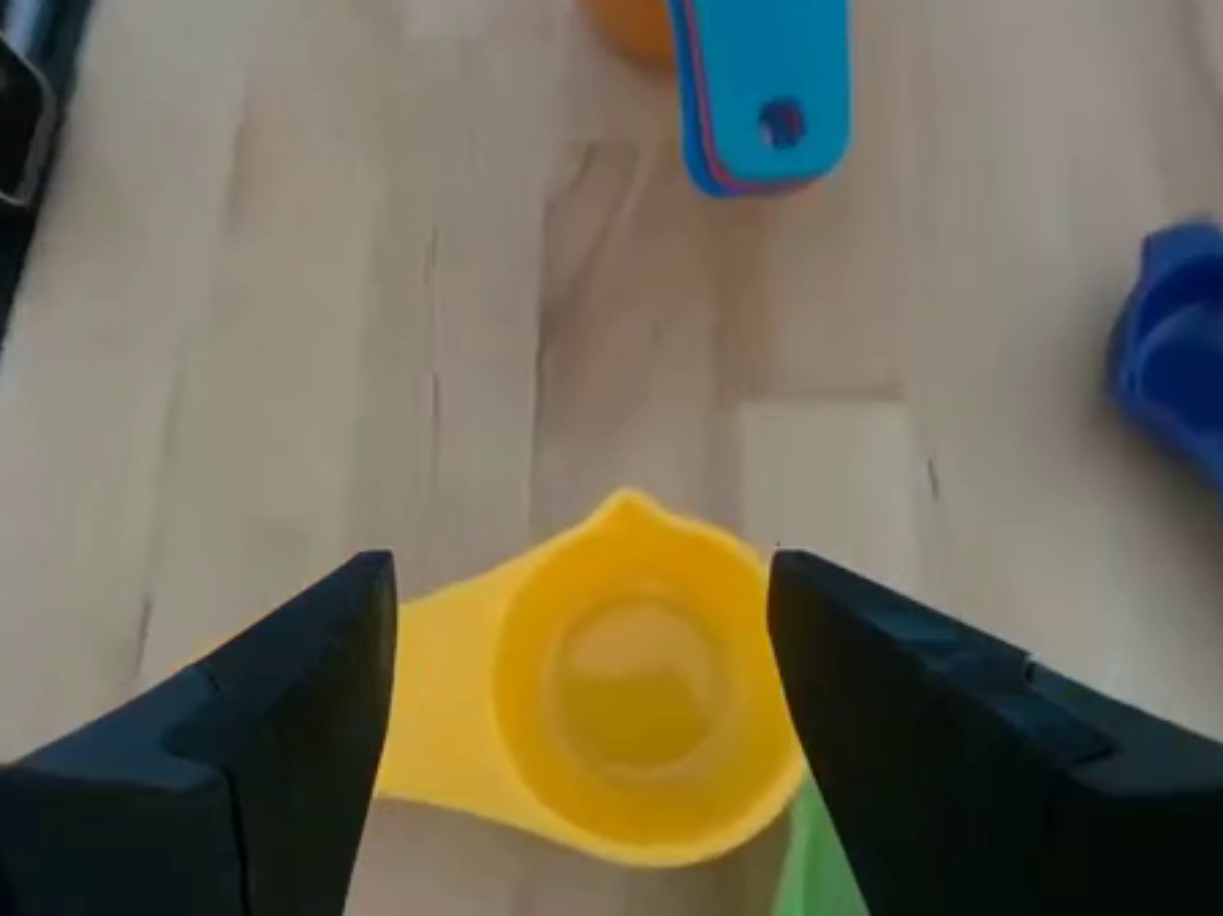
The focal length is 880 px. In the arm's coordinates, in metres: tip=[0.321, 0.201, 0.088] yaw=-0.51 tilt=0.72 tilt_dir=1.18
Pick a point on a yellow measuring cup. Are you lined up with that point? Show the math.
Yellow measuring cup: pixel (642, 678)
Spot straight below the gripper: (604, 659)
Error right in the image ≈ 0.009 m
Error up in the image ≈ -0.004 m
Image right, in the arm's axes = (cos(yaw), sin(yaw)) = (cos(-0.51), sin(-0.51)) = (0.873, -0.488)
Image up, in the arm's axes = (-sin(yaw), cos(yaw)) = (0.488, 0.873)
Move = error right × image right + error up × image up = 0.009 × (0.873, -0.488) + (-0.004) × (0.488, 0.873) = (0.006, -0.008) m
Target = tip + move = (0.321, 0.201) + (0.006, -0.008) = (0.327, 0.193) m
Length of the move = √(0.006² + (-0.008)²) = 0.010 m
Lined up (within 0.02 m)? 0.010 < 0.02, so yes
